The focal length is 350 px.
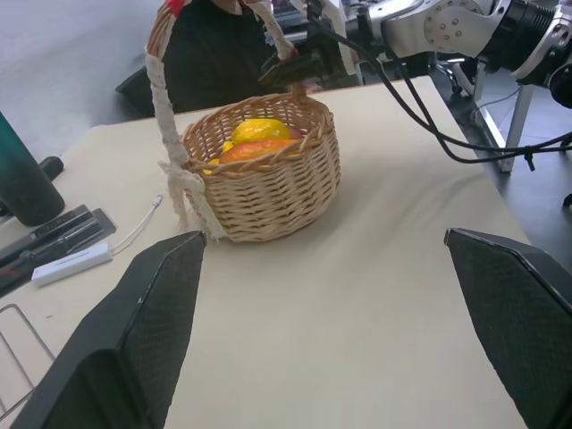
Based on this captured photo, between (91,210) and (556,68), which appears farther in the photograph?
(91,210)

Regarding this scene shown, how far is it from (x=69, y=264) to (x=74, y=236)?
85mm

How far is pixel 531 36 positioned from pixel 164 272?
0.394 metres

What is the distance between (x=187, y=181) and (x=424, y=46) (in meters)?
0.278

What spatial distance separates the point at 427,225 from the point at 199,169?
0.841 feet

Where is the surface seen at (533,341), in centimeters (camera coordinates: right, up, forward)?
(4.8, -2.5, 6.8)

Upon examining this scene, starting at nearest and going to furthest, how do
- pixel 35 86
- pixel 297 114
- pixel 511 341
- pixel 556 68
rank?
1. pixel 511 341
2. pixel 556 68
3. pixel 297 114
4. pixel 35 86

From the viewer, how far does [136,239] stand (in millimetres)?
503

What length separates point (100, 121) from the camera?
2.958ft

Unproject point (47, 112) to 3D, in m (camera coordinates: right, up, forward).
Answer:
(-0.539, 0.235, 0.795)

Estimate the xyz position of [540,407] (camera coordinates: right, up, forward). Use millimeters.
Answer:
(49, -37, 66)

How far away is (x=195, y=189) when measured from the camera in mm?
360

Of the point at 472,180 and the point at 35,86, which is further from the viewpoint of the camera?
the point at 35,86

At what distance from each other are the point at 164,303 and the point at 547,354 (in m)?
0.074

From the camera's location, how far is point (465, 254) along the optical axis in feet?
0.308

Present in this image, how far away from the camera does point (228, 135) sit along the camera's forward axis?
0.506 metres

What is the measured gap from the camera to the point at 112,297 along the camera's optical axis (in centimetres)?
6.6

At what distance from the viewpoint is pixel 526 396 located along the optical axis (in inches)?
2.75

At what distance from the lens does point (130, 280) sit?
0.230 feet

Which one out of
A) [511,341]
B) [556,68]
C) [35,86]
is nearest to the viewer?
[511,341]

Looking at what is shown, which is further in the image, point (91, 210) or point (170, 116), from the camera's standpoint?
point (91, 210)

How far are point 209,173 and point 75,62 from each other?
2.417ft

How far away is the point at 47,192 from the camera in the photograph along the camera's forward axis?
0.619 m
